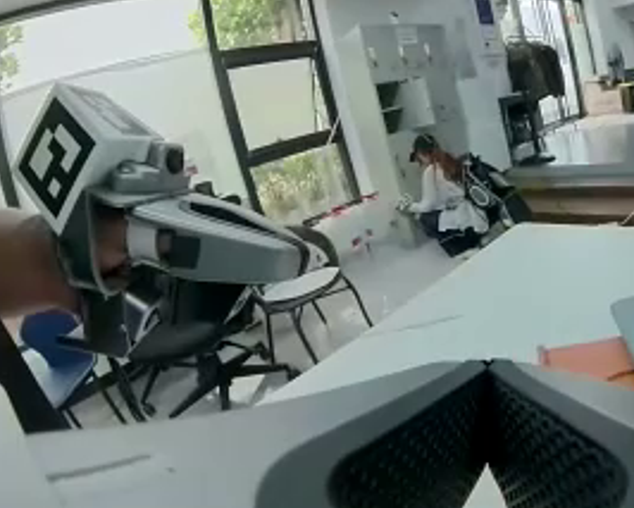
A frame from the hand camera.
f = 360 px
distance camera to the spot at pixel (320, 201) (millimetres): 3517
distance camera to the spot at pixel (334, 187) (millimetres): 3533
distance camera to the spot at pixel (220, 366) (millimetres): 1933
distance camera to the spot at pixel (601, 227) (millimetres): 536
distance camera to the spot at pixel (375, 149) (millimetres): 2922
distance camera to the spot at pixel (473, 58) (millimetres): 3476
